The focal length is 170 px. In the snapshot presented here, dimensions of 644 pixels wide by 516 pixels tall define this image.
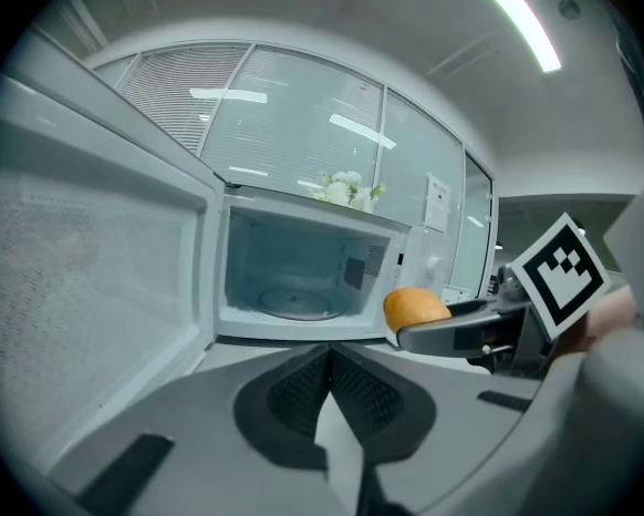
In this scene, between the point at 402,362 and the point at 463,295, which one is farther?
the point at 463,295

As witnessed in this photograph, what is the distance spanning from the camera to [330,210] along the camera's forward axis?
0.858ft

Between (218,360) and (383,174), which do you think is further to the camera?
(383,174)

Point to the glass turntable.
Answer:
(294,302)

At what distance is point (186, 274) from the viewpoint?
0.163m

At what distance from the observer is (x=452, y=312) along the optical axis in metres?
0.182

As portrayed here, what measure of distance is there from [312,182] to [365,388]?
3.278ft

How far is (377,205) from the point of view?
106.8cm

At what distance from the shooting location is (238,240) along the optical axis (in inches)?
15.31

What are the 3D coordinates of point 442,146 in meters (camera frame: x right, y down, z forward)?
(1.138, -1.083, 1.221)

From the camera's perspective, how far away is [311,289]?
0.502 metres

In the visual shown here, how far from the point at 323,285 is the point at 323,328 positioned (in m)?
0.270

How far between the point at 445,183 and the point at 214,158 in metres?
1.803

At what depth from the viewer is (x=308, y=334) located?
0.274 m

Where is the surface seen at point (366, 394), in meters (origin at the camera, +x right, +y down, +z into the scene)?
(0.022, 0.068, 0.066)

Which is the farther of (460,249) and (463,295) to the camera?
(460,249)

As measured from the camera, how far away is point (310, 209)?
0.832 feet

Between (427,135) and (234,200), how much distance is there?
1.755 metres
